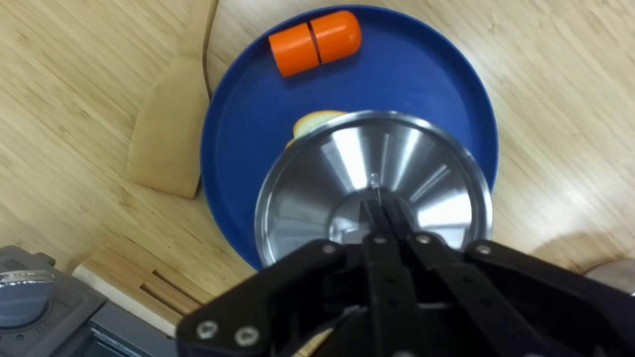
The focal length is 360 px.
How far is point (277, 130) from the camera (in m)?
0.32
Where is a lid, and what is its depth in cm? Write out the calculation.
Position in the image: (374, 159)
Opposite edges: (259, 194), (482, 173)
Apparent size = √((482 − 259)² + (194 − 173)²) = 224 px
Real size ≈ 11.0 cm
Depth = focal length × real size ÷ apparent size = 360 × 11.0 ÷ 224 = 17.7 cm
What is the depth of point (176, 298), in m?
0.32
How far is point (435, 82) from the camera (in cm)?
30.9
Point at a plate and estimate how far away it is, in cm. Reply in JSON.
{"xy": [407, 74], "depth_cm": 30.8}
